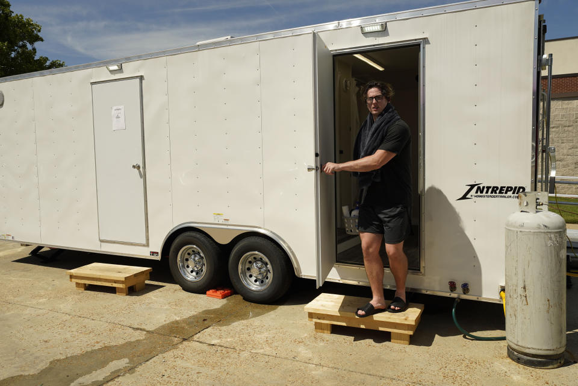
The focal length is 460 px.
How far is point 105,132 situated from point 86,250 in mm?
1596

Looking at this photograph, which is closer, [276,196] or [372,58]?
[276,196]

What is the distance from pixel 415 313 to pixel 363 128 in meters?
1.65

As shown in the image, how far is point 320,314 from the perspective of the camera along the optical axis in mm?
4082

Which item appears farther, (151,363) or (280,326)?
(280,326)

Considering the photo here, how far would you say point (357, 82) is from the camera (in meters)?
7.06

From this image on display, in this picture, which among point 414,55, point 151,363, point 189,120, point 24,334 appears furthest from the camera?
point 414,55

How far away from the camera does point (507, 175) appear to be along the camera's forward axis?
3.70m

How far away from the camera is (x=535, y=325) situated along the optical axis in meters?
3.25

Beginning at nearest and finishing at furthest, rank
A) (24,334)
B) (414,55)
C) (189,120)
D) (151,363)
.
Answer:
(151,363) → (24,334) → (189,120) → (414,55)

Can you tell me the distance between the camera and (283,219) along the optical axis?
4.59 meters

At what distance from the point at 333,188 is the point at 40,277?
4.49m

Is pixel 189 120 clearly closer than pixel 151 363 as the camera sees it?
No

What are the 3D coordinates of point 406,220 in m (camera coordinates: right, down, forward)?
(0.98, 0.23, 3.86)

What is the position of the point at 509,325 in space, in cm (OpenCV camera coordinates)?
(163, 98, 339)

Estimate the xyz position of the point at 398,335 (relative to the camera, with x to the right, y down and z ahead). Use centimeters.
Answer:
(91, 118, 381)

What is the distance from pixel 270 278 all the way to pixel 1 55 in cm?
1543

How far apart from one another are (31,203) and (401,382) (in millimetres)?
5706

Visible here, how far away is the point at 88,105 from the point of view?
582cm

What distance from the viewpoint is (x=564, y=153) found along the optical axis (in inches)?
593

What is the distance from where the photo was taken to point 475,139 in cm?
381

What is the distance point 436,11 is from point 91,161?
4.41 m

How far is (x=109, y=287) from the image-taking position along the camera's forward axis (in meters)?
5.78
